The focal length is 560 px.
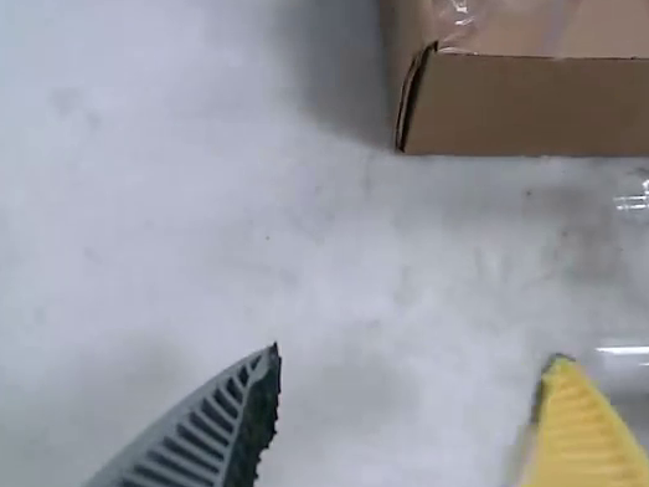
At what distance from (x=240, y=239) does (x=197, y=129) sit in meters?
0.045

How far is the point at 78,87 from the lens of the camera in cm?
20.1

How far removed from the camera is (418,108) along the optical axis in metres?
0.175

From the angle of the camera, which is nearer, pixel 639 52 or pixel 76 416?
pixel 76 416

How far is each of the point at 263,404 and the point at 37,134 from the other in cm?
13.8

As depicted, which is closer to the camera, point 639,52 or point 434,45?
point 434,45

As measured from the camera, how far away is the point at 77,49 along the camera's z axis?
0.208 metres

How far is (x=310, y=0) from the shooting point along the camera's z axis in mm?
226

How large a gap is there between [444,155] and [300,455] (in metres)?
0.112

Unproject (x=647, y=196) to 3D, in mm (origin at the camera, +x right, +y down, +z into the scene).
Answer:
(114, -16, 199)

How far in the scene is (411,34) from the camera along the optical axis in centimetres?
17.1

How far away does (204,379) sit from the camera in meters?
0.162

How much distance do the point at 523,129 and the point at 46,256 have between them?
0.160 metres

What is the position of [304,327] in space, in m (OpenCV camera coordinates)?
(-0.006, 0.026, 0.171)

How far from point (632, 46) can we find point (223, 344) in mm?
195

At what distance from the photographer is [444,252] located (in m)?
0.184

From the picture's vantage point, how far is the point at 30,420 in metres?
0.155

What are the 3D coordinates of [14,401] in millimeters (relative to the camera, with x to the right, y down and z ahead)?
(-86, 44, 157)

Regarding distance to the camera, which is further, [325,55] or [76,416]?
[325,55]

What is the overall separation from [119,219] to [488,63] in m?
0.123

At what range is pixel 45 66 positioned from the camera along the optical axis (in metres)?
0.204
